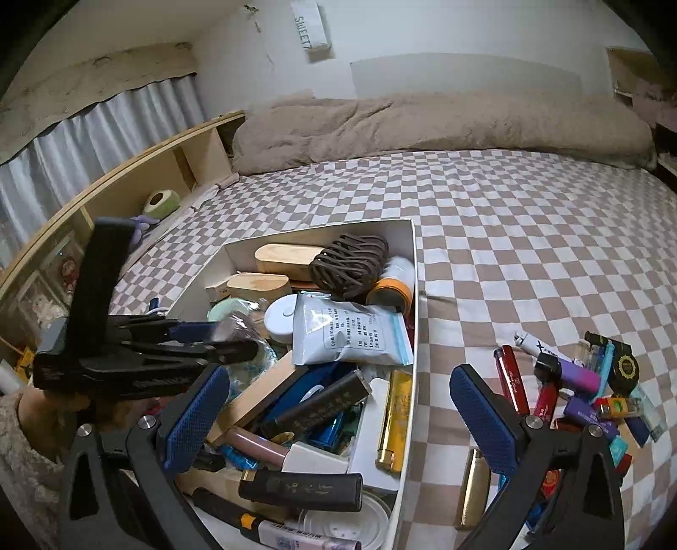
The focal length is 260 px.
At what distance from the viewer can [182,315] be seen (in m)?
0.272

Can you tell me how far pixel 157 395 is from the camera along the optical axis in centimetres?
11.2

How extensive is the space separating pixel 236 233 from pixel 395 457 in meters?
0.623

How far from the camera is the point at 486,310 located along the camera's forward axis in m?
0.284

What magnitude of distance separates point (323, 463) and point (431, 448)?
111mm

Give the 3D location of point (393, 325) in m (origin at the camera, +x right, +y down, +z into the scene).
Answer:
(0.046, 0.030, 0.223)

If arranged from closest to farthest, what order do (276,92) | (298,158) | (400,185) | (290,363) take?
(290,363) < (400,185) < (298,158) < (276,92)

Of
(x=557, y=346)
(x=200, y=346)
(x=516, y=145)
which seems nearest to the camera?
(x=200, y=346)

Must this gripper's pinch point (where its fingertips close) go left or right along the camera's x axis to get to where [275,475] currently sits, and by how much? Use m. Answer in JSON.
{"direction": "left", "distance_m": 0.041}

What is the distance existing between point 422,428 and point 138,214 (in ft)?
3.896

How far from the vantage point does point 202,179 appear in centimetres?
108.0

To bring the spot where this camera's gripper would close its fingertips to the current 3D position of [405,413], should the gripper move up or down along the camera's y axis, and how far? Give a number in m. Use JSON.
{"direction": "down", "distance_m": 0.047}

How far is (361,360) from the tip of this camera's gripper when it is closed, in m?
0.070

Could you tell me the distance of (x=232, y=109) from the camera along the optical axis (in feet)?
3.622

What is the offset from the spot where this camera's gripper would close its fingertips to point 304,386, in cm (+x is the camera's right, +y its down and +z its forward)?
(-2.8, 3.4, 5.5)

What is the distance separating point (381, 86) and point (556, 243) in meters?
1.038

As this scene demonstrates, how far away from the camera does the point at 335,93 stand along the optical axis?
3.200ft

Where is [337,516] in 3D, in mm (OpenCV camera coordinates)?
(-2, 129, 108)

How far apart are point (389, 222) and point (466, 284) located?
0.143 m

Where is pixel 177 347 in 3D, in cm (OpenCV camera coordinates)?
(-10.8, 3.7, 14.6)

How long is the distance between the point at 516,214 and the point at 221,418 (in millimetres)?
563

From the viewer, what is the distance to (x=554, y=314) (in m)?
0.246

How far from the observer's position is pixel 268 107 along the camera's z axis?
94.0 centimetres

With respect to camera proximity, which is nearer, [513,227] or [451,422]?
[451,422]

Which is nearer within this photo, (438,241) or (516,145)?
(438,241)

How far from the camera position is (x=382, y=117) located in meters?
0.821

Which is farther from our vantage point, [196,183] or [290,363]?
[196,183]
